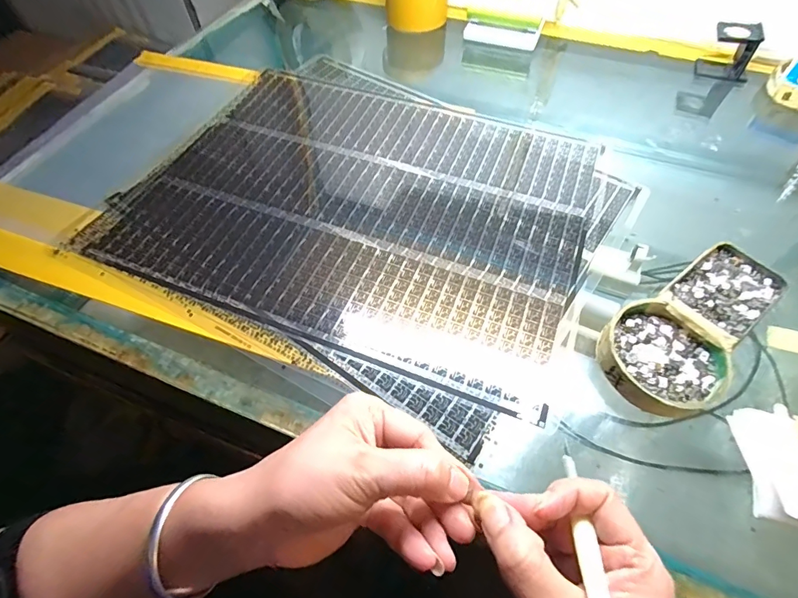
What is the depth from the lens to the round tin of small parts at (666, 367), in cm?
30.1
